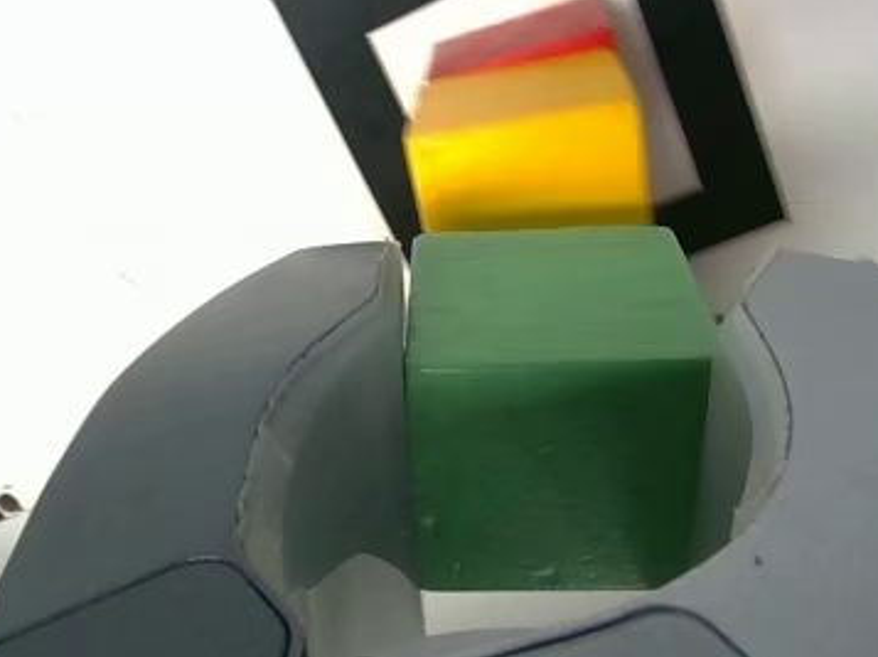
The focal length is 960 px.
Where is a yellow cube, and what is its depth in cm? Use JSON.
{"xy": [525, 163], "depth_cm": 16.8}
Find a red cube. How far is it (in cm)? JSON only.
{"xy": [520, 38], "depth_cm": 21.5}
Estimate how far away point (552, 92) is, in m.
0.176
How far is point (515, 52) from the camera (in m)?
0.204
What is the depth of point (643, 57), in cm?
23.4
